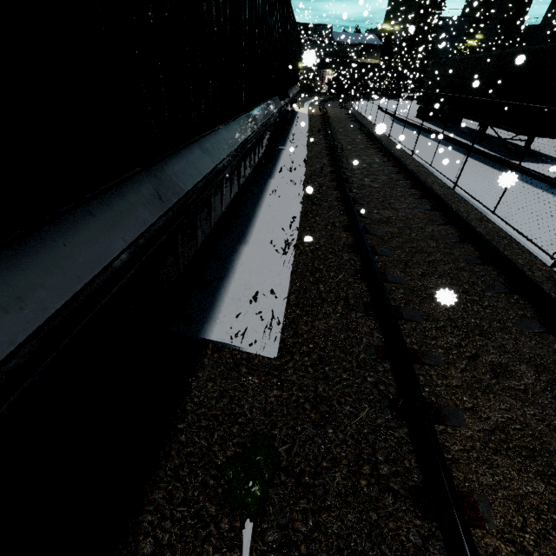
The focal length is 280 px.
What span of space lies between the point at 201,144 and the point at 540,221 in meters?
7.83

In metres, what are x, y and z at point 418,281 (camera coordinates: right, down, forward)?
(1.99, 0.04, 3.95)

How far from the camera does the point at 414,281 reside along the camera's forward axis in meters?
3.92

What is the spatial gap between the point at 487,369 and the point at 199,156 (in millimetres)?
3454

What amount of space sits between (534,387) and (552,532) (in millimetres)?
1249

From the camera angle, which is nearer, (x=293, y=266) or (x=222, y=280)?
(x=222, y=280)

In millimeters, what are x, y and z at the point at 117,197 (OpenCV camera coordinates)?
(-869, -436, 1507)

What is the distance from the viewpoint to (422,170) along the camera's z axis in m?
9.15

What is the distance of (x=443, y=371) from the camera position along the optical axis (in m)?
2.72

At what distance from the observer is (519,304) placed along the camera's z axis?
3631 millimetres

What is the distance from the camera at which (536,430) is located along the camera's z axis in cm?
230

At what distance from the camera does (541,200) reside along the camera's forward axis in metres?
8.56

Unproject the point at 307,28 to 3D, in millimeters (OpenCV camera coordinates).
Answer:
(5832, -48600, 54094)

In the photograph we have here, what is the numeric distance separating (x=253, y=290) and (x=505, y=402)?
276cm

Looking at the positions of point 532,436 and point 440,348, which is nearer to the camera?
point 532,436

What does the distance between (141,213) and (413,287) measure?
348cm

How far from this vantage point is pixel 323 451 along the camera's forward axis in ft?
6.93

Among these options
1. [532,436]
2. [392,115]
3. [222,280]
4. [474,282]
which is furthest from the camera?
[392,115]

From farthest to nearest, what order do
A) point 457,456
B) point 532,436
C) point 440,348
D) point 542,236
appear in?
point 542,236 > point 440,348 > point 532,436 > point 457,456

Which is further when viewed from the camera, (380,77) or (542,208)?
(380,77)

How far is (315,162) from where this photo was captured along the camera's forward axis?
902cm

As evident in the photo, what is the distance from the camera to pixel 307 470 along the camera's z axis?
202 cm

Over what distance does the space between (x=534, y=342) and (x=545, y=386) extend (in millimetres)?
624
